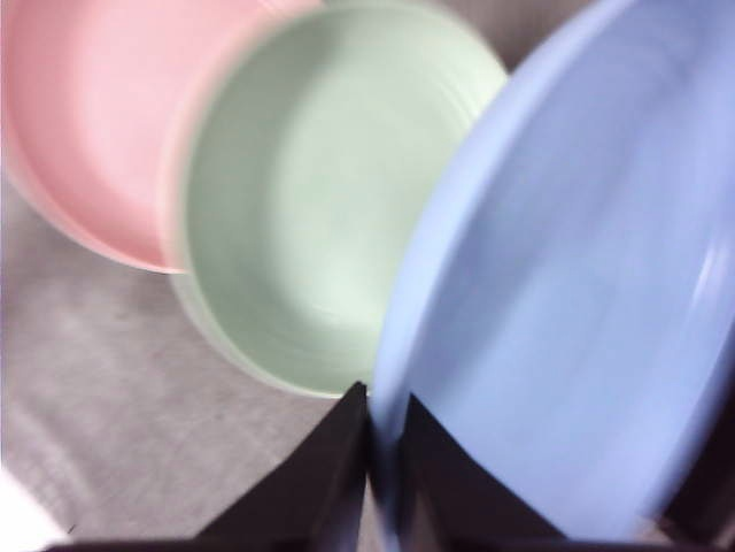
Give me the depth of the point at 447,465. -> 8.2 centimeters
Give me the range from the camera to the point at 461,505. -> 7.2 centimeters
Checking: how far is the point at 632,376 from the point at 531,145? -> 11.5 centimeters
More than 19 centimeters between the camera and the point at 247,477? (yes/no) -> Yes
